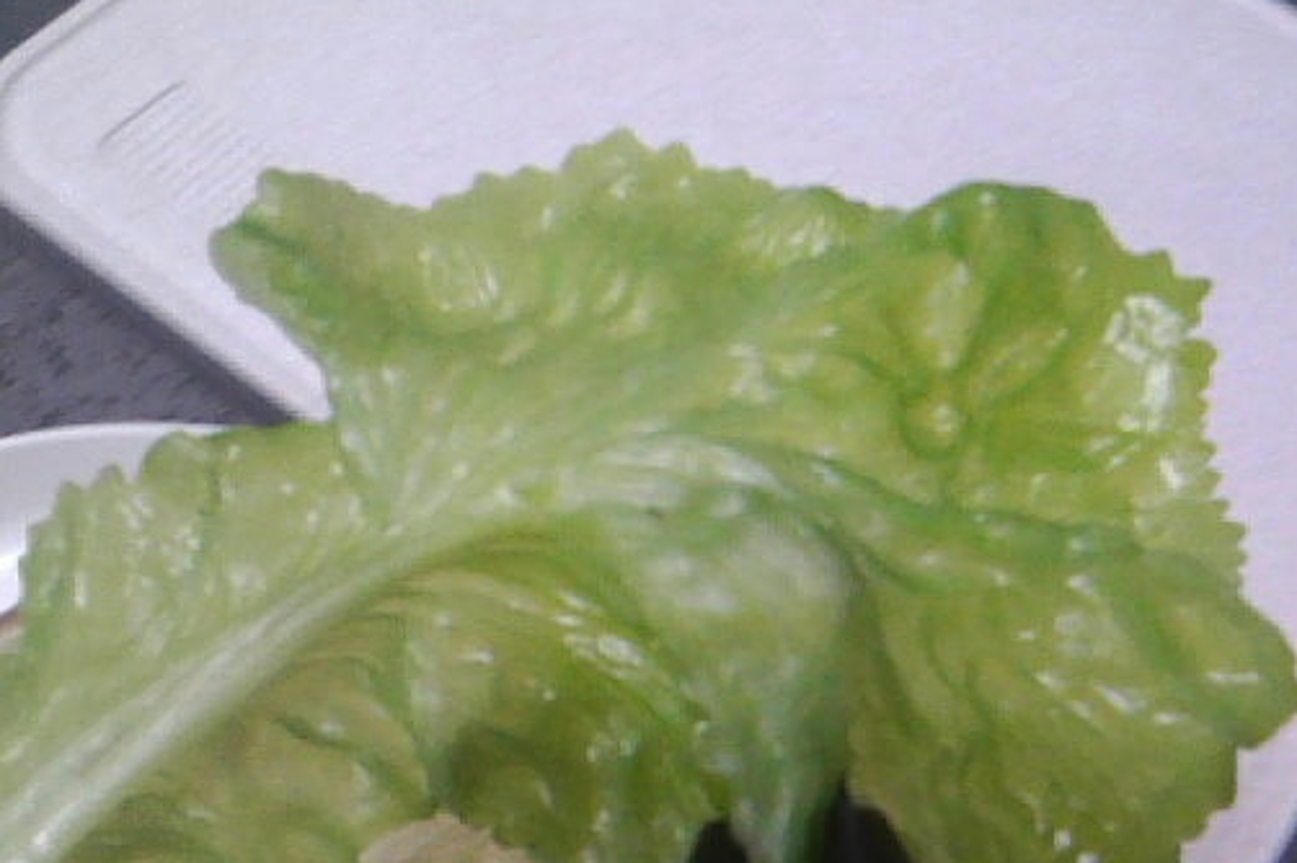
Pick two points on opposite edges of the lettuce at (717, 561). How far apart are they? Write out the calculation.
Physical size ≈ 12.2 cm
Edges: (34, 538), (1240, 579)
Size in pixels = √((1240 − 34)² + (579 − 538)²) = 1207 px
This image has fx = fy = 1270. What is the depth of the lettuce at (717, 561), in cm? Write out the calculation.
Distance from the camera = focal length × physical size / size in pixels = 1270 × 12.2 / 1207 = 12.8 cm
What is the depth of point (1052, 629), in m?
0.121
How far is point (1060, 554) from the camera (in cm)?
12.4
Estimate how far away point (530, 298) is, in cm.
13.9
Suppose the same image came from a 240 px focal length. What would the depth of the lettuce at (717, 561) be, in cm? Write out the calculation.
Distance from the camera = focal length × physical size / size in pixels = 240 × 12.2 / 1207 = 2.4 cm
